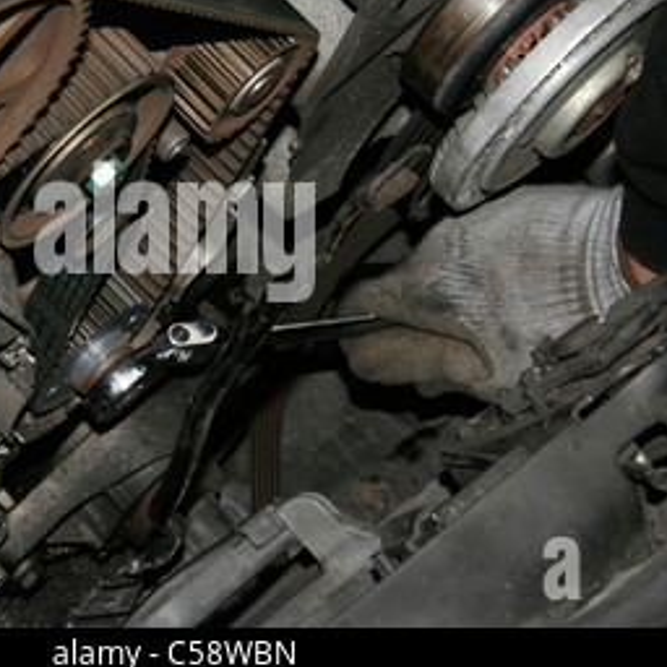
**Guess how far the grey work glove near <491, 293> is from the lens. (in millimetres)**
Approx. 725 mm.

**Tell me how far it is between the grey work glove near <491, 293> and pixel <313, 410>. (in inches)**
Approx. 7.9 in.

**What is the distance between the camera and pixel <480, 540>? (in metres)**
Approx. 0.545 m.

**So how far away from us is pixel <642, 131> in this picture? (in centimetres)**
Approx. 64.4 cm.

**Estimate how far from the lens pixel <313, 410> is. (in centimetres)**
Approx. 90.4 cm.

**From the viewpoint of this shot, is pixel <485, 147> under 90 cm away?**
Yes.

